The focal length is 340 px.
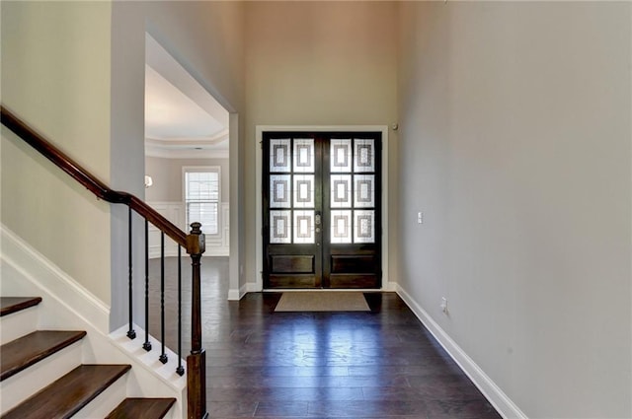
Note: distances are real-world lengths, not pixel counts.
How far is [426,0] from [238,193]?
317cm

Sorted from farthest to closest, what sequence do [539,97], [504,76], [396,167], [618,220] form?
1. [396,167]
2. [504,76]
3. [539,97]
4. [618,220]

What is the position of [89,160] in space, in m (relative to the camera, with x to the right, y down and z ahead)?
(-1.26, -0.27, 1.89)

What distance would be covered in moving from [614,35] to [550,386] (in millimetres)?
1555

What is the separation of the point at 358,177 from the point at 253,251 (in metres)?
1.92

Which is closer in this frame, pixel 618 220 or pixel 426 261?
pixel 618 220

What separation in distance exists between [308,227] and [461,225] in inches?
108

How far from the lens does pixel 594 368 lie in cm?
138

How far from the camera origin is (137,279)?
85.0 inches

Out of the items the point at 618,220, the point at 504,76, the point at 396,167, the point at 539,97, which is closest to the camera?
the point at 618,220

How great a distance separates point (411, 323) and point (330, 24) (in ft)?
14.1

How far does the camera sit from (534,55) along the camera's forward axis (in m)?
1.75

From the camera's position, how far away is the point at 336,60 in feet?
16.5

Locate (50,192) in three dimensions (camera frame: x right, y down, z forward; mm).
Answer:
(-1456, -92, 1870)

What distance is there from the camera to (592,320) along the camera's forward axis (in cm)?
138

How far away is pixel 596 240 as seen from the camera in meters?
1.36

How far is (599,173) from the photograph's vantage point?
1.35m

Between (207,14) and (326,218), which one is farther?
(326,218)

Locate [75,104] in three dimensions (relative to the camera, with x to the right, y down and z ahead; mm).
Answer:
(-1333, -586, 1888)

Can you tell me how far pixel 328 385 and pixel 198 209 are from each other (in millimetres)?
7352

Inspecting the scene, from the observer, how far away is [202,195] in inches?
351

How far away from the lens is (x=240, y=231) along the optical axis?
472 centimetres

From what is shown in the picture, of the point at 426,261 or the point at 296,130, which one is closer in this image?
the point at 426,261
